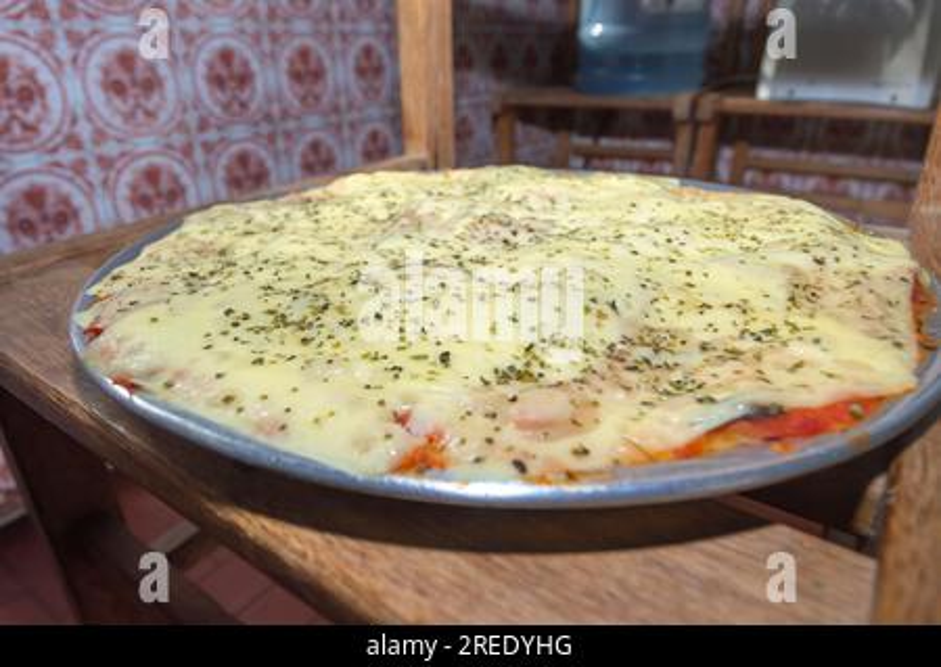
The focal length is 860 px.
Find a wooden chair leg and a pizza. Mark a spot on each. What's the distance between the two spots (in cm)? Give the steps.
Wooden chair leg: at (682, 132), depth ≈ 87.3 cm
Pizza: at (513, 325), depth ≈ 36.7 cm
Difference in the image plane ≈ 28.0 cm
Depth difference = 87.3 - 36.7 = 50.6 cm
Straight-line distance = √(difference in the image plane² + depth difference²) = √(28.0² + 50.6²) = 57.8 cm
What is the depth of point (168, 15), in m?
0.62
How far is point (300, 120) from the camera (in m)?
0.74
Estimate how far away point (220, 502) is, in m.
0.32
